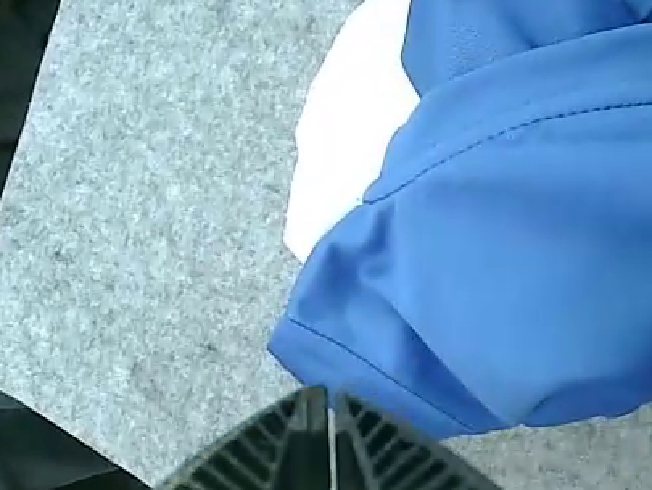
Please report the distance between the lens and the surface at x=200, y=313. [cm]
35.1 cm
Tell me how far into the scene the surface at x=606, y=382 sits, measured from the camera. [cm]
17.7 cm
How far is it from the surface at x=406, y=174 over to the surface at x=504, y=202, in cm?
3.4 cm
